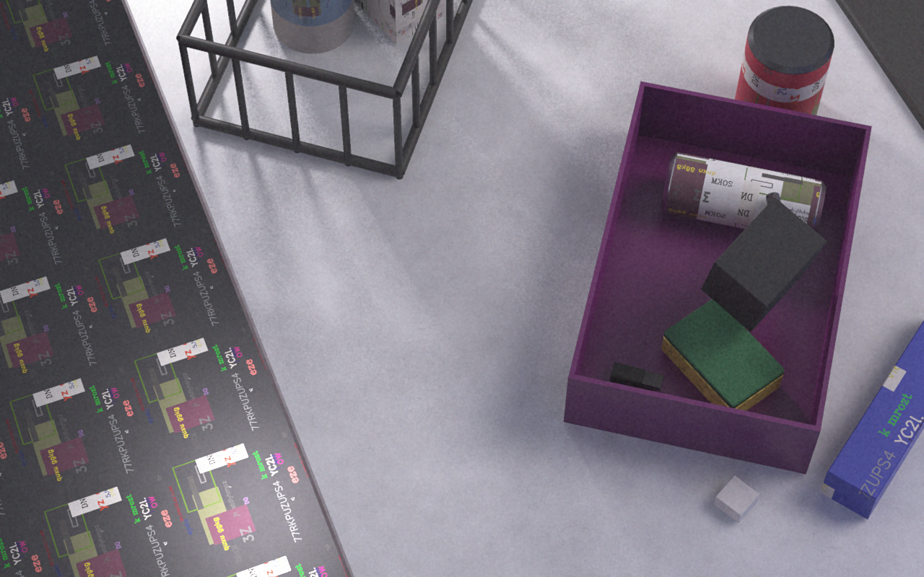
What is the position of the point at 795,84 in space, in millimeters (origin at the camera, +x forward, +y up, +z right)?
(1726, 174, 284)

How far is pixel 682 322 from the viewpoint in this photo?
1673mm

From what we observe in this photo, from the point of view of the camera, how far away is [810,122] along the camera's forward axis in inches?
68.24

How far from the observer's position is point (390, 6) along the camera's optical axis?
182.3cm

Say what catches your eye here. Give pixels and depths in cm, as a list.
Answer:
- can (735, 192): 171.6 cm
- sponge (722, 358): 165.6 cm

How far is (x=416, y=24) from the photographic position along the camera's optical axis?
186.0cm

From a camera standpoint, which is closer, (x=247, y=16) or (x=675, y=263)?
(x=675, y=263)

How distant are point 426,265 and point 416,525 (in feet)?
0.80

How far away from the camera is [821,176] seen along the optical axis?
70.27 inches

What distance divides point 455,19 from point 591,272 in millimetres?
291

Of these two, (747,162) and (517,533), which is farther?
(747,162)

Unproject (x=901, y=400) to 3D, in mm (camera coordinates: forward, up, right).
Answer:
(1629, -90, 352)

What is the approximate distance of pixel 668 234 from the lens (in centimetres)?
175.3

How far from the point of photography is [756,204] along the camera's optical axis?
171.4cm

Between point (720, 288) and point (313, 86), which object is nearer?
point (720, 288)

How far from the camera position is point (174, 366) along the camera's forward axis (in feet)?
8.70

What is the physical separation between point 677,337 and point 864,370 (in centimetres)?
16.1

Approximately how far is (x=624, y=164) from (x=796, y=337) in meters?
0.20
